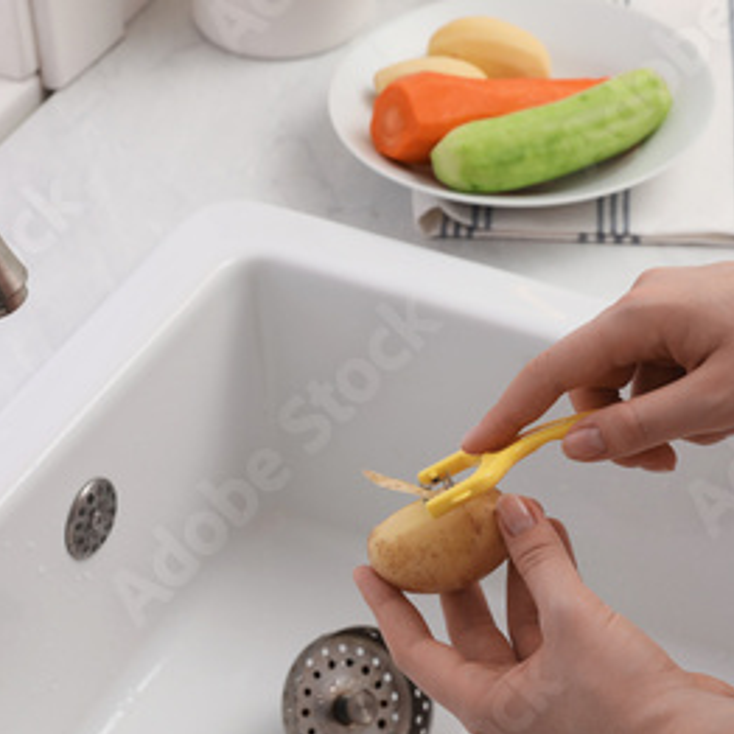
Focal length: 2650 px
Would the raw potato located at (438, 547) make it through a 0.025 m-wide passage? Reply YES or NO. NO
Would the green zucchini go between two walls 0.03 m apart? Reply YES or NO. NO
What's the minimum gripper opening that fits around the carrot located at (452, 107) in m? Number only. 0.03
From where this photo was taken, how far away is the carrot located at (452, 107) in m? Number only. 1.63
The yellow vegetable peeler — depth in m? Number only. 1.33
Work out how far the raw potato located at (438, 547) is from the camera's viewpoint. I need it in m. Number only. 1.31
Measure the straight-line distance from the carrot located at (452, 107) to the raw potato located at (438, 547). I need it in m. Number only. 0.41
